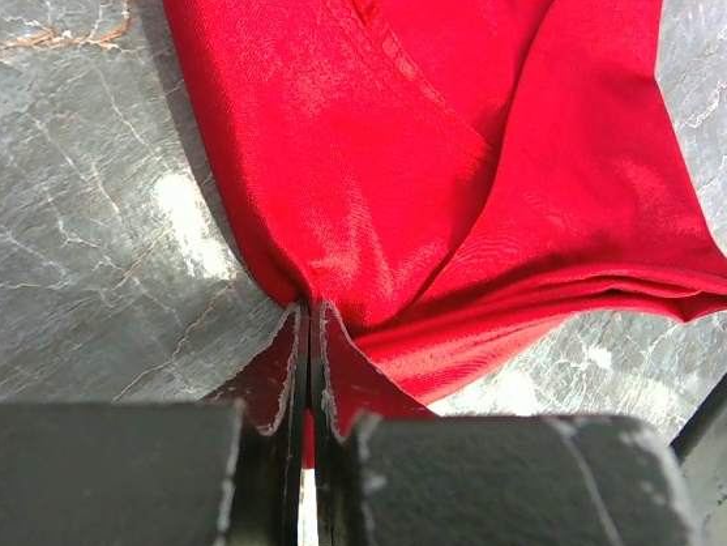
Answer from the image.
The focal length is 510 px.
Is the gripper's aim off the red cloth at (437, 136) by no more than 1.9 cm? Answer yes or no.
no
